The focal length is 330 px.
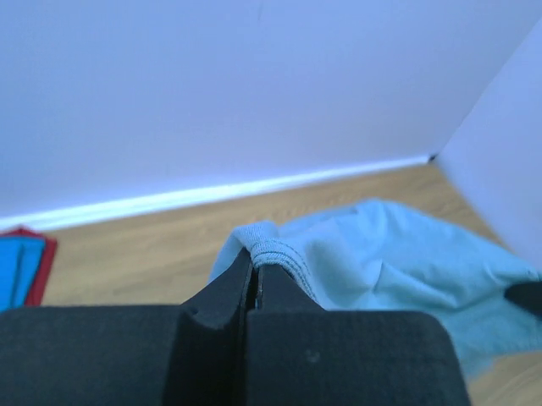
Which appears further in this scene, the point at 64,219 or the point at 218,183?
the point at 218,183

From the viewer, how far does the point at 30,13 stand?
0.341 meters

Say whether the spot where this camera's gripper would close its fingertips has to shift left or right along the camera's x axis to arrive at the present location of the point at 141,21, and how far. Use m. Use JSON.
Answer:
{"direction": "left", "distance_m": 0.146}

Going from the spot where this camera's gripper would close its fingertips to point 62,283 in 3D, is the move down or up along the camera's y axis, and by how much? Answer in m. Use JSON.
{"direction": "down", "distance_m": 0.094}

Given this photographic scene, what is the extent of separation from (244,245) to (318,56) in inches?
17.66

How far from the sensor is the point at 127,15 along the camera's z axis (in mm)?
371

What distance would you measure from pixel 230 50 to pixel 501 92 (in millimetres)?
583

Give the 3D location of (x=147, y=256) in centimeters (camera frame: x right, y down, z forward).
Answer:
(-20.3, 8.0, 53.5)

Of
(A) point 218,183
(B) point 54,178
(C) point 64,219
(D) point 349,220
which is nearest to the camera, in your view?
(D) point 349,220

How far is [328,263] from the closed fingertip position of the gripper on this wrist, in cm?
5.1

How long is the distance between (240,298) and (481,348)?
27.6 cm

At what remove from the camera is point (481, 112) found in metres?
0.729

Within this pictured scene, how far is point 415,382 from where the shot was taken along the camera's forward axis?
2.9 centimetres

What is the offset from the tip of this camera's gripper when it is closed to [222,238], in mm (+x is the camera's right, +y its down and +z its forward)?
(-83, 37, 431)

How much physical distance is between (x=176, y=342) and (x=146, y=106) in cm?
48.9

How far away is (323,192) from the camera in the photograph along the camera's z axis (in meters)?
0.696

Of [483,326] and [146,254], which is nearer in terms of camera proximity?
[483,326]

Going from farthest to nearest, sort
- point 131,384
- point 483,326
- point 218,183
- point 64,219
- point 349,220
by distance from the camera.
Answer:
point 218,183
point 64,219
point 349,220
point 483,326
point 131,384

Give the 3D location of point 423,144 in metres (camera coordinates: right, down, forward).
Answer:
(0.361, -0.151, 0.791)

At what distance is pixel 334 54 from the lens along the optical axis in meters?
0.508

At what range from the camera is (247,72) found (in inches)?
18.95

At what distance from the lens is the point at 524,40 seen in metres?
0.624

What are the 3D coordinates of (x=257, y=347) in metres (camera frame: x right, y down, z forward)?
(-0.001, 0.013, 0.031)

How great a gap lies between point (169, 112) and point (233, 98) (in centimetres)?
9.8

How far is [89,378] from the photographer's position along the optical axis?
1.15 inches

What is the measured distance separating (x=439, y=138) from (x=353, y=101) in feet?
1.053
